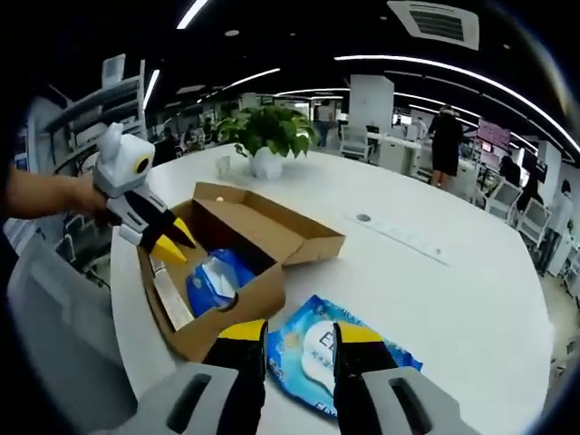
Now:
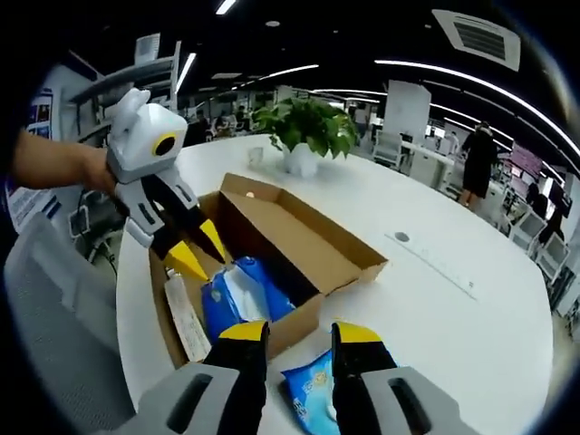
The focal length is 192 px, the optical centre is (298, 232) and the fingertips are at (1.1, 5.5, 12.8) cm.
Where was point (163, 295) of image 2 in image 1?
[153, 289]
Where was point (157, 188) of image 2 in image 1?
[136, 200]
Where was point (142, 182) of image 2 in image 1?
[125, 196]
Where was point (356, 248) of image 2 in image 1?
[317, 231]
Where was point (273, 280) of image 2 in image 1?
[242, 263]
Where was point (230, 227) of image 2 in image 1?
[205, 228]
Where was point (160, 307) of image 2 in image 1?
[152, 297]
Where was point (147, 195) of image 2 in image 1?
[131, 205]
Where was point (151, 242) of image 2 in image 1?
[140, 239]
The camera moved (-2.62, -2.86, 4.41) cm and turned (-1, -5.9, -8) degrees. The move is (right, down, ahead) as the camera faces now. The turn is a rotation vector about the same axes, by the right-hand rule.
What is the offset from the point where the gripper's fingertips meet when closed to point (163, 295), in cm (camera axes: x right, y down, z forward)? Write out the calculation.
Same point in image 1: (153, 289)
Lens distortion: too large to triangulate
Depth ≈ 18.3 cm
Right of the camera ≈ -16.4 cm
Down from the camera ≈ 7.7 cm
Offset = (right, down, depth) - fingertips = (-16.4, 7.7, 18.3) - (1.1, 5.5, 12.8) = (-17.5, 2.2, 5.5) cm
Is that point where the fingertips would close? no
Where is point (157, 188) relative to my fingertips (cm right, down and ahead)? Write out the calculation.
Same point in image 1: (136, 200)
Lens distortion: too large to triangulate
Depth ≈ 16.3 cm
Right of the camera ≈ -15.3 cm
Down from the camera ≈ -4.8 cm
Offset = (right, down, depth) - fingertips = (-15.3, -4.8, 16.3) - (1.1, 5.5, 12.8) = (-16.4, -10.3, 3.5) cm
Is that point where the fingertips would close? no
